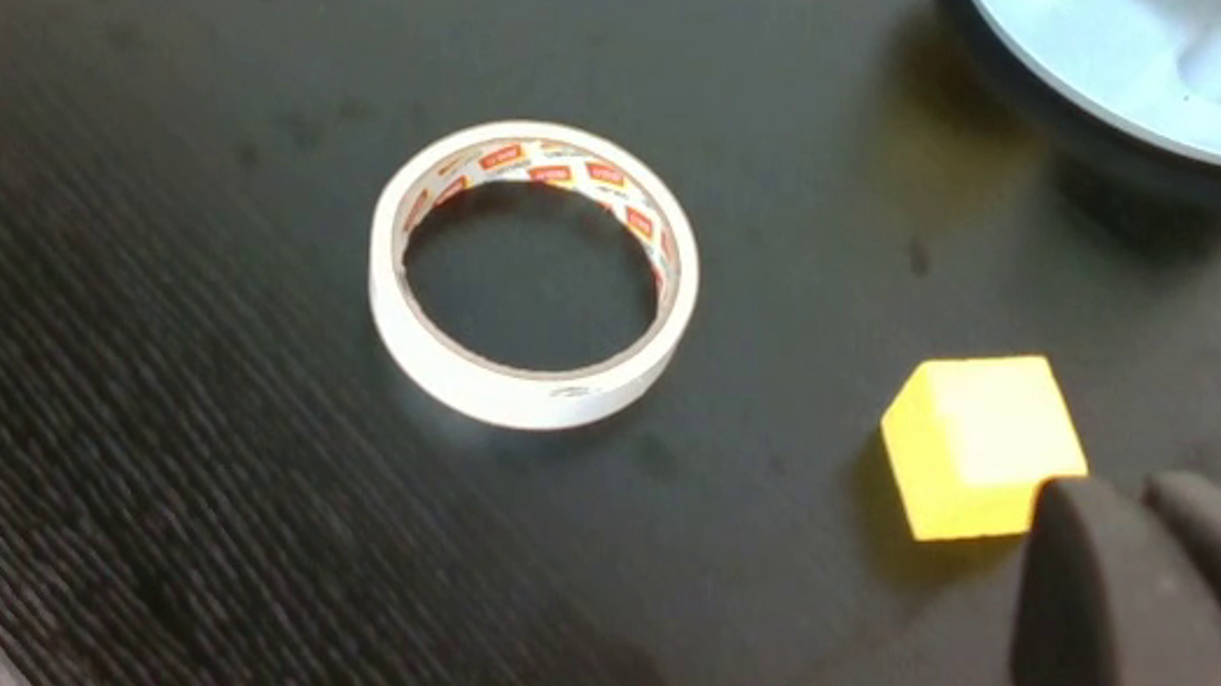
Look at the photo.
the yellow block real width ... 4.6 cm
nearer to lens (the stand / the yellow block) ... the yellow block
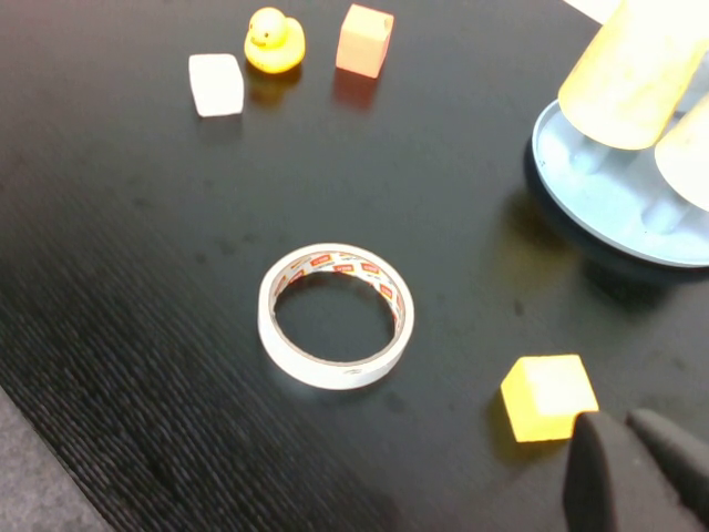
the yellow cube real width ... 4.7 cm
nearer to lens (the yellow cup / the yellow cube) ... the yellow cube
